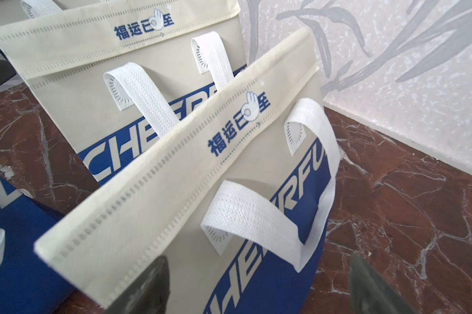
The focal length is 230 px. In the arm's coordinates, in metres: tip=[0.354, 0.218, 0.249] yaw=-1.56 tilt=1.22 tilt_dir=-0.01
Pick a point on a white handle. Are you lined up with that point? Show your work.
White handle: at (241, 213)
Where the gripper would land if lowered straight down: (252, 308)
Offset right in the image ≈ -0.009 m
Offset up in the image ≈ 0.030 m
Image right, in the arm's axes = (cos(yaw), sin(yaw)) = (cos(-1.56), sin(-1.56)) = (0.011, -1.000)
Image up, in the arm's axes = (-sin(yaw), cos(yaw)) = (1.000, 0.011)
Move = offset right × image right + offset up × image up = -0.009 × (0.011, -1.000) + 0.030 × (1.000, 0.011) = (0.030, 0.009) m
Goal = tip + move = (0.354, 0.218) + (0.030, 0.009) = (0.384, 0.227) m
Length of the move = √(0.030² + 0.009²) = 0.031 m
Lined up (within 0.02 m)? 0.031 ≥ 0.02, so no
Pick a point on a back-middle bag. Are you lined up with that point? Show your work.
Back-middle bag: at (128, 46)
Where the gripper would land if lowered straight down: (252, 308)
Offset right in the image ≈ -0.113 m
Offset up in the image ≈ 0.158 m
Image right, in the arm's axes = (cos(yaw), sin(yaw)) = (cos(-1.56), sin(-1.56)) = (0.011, -1.000)
Image up, in the arm's axes = (-sin(yaw), cos(yaw)) = (1.000, 0.011)
Move = offset right × image right + offset up × image up = -0.113 × (0.011, -1.000) + 0.158 × (1.000, 0.011) = (0.157, 0.115) m
Goal = tip + move = (0.354, 0.218) + (0.157, 0.115) = (0.511, 0.333) m
Length of the move = √(0.157² + 0.115²) = 0.195 m
Lined up (within 0.02 m)? 0.195 ≥ 0.02, so no
